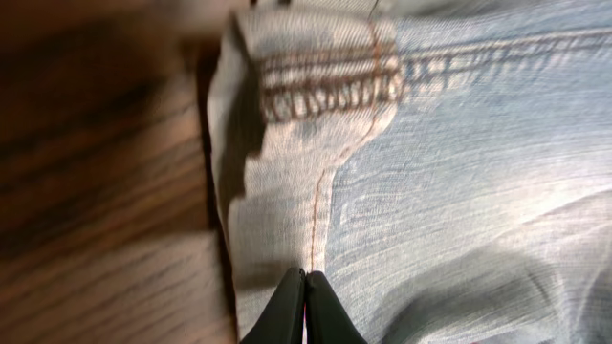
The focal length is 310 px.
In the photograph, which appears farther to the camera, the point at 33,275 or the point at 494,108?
the point at 494,108

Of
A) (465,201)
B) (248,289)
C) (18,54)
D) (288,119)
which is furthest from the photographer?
(465,201)

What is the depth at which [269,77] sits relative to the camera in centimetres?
8.6

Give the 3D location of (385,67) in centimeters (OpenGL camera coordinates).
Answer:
(2.5, 3.4, -10.0)

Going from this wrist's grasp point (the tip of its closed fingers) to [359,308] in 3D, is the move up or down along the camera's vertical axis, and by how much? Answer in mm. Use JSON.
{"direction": "down", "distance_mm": 29}

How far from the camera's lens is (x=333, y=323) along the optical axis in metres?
0.061

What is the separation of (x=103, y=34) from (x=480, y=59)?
0.119 meters

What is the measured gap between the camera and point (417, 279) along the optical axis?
0.153 metres

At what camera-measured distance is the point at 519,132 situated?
13.8 cm

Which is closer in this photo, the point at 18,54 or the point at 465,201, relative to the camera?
the point at 18,54

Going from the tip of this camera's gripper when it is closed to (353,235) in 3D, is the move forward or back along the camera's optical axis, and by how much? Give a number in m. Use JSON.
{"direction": "forward", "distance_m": 0.030}

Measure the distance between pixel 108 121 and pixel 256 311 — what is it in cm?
8.4

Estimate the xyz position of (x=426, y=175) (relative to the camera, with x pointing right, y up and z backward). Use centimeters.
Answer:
(4.9, -0.1, -12.8)

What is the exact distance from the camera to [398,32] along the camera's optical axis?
9.9 cm

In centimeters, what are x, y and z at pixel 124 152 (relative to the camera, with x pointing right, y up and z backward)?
(-4.7, 0.5, -8.0)

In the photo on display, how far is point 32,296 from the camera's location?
0.083 m

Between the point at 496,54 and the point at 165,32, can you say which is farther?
the point at 496,54

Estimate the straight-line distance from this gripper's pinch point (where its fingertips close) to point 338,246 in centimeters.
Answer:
3.2

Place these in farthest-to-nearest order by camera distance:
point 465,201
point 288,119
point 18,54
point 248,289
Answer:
1. point 465,201
2. point 248,289
3. point 288,119
4. point 18,54

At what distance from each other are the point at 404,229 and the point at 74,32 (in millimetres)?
128

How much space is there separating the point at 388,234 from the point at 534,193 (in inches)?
3.39

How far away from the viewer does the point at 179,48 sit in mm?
77

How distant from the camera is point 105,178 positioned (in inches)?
3.16

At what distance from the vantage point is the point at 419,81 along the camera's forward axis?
108mm

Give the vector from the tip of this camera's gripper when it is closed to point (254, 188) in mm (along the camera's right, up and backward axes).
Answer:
(-16, 29, -3)
